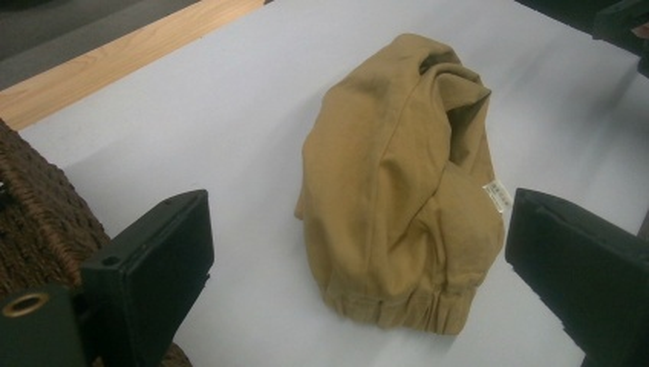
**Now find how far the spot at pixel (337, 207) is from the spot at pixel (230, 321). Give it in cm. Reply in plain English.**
Measured in 3D, the distance from the spot at pixel (230, 321) to the spot at pixel (337, 207) is 12.5 cm.

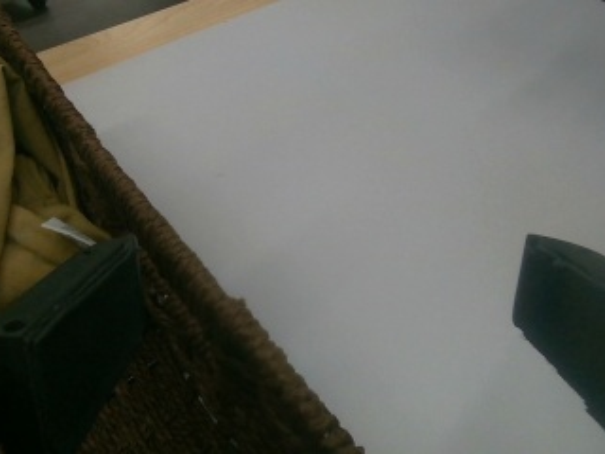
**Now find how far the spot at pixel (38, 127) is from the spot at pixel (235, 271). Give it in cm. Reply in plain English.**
Measured in 3D, the distance from the spot at pixel (235, 271) to the spot at pixel (38, 127) is 12.7 cm.

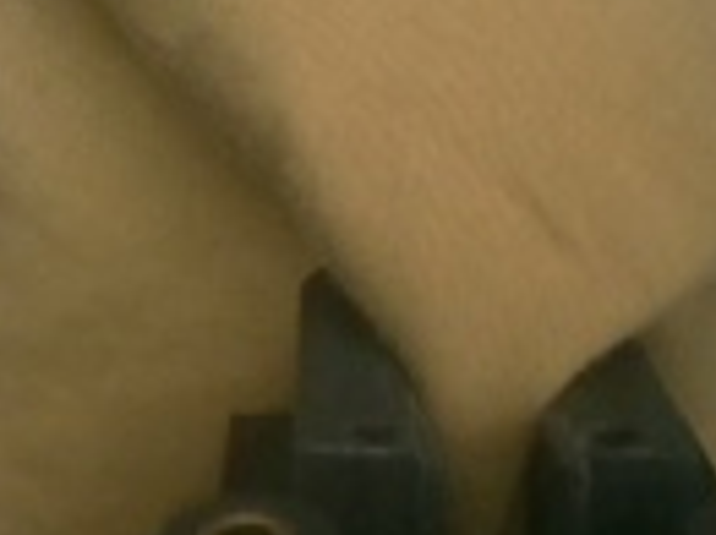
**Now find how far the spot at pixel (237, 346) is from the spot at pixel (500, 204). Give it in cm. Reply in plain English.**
Measured in 3D, the distance from the spot at pixel (500, 204) to the spot at pixel (237, 346) is 2.8 cm.

